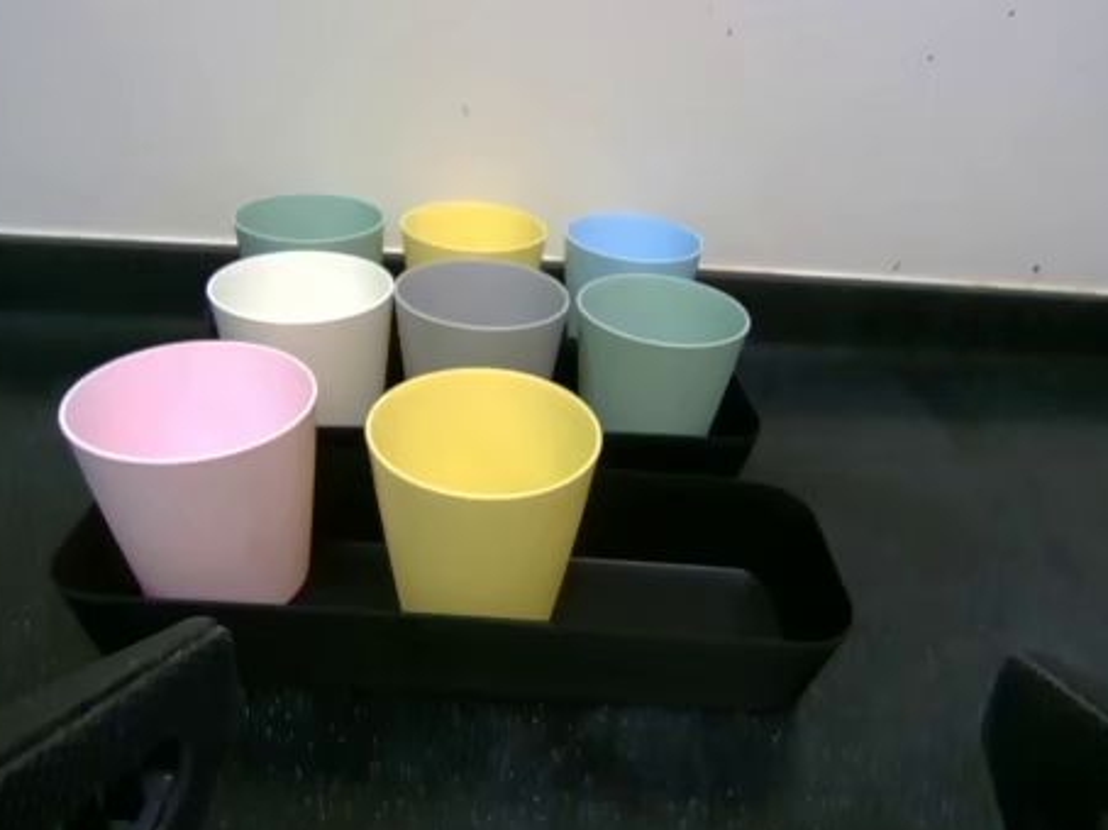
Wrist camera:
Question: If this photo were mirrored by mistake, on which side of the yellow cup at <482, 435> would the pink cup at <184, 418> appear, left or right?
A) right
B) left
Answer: A

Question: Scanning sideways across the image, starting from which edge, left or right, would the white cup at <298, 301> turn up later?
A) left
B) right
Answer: B

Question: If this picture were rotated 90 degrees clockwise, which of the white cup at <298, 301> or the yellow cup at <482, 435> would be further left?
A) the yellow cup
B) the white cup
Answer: A

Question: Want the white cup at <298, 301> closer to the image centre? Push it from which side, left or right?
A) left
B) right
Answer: A

